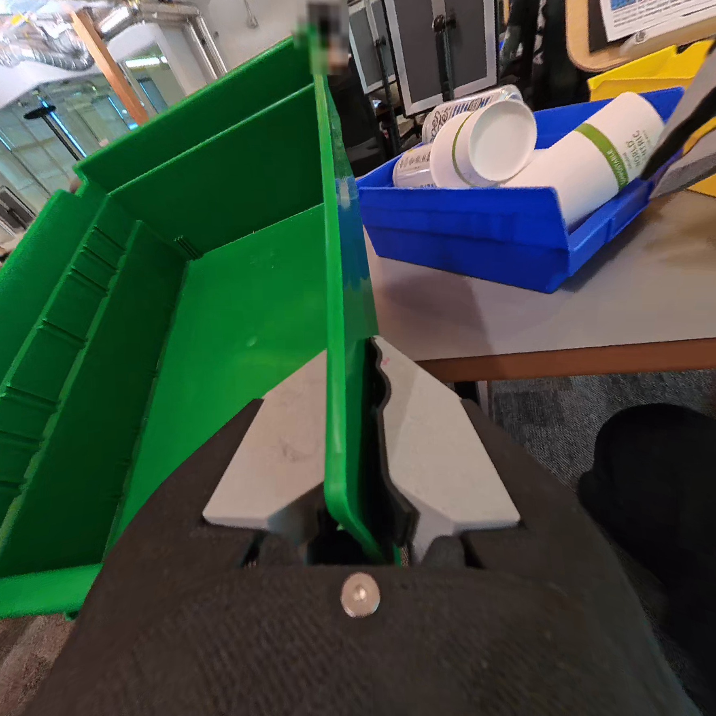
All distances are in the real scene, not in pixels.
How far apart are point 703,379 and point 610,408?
283mm

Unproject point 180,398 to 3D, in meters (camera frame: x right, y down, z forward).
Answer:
(-0.128, 0.029, 0.238)

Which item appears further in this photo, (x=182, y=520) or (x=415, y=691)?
(x=182, y=520)

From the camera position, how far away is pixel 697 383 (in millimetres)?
978

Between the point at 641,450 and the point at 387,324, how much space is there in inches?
13.61

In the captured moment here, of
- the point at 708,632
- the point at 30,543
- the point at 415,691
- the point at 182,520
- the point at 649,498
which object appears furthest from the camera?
the point at 649,498

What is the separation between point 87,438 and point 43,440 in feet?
0.068

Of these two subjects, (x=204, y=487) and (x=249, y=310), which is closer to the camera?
(x=204, y=487)

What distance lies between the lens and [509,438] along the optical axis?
0.081 m

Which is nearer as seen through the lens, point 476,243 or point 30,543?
point 30,543

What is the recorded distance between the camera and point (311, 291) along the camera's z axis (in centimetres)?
23.8

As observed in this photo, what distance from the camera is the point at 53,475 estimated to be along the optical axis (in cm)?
18.7

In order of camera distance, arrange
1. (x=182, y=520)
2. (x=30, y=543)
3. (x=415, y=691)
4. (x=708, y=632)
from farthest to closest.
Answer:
(x=708, y=632), (x=30, y=543), (x=182, y=520), (x=415, y=691)

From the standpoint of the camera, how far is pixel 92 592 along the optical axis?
0.174 feet

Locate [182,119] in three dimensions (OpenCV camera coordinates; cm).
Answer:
(-12.6, -17.2, 24.2)

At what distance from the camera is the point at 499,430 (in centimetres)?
8.4

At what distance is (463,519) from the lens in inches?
2.49

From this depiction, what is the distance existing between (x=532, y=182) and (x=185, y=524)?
35.6 cm

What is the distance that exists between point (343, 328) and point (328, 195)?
0.189ft

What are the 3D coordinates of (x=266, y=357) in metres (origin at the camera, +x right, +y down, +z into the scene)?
(-0.062, -0.001, 0.225)

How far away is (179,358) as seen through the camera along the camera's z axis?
0.850 ft

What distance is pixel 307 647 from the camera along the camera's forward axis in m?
0.044

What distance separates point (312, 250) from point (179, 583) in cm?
23.9
